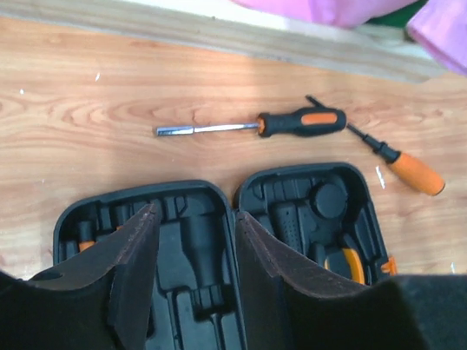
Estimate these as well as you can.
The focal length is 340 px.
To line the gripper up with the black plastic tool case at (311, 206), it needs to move 0.110 m right.
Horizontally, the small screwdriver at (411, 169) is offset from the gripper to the right.
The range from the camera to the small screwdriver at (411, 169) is 0.370 m.
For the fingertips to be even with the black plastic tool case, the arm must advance 0.113 m.
